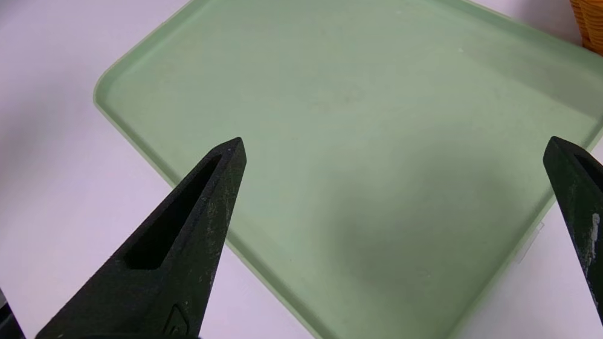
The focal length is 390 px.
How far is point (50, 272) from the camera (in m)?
0.29
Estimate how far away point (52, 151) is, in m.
0.35
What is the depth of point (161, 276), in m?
0.07
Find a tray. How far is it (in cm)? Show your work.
Location: (395, 96)
Opposite edges: (234, 251), (484, 7)
Size in pixels = √((484 − 234)² + (251 − 7)²) = 349 px
Physical size ≈ 27.3 cm
Distance from the camera = focal length × physical size ÷ size in pixels = 390 × 27.3 ÷ 349 = 30.5 cm
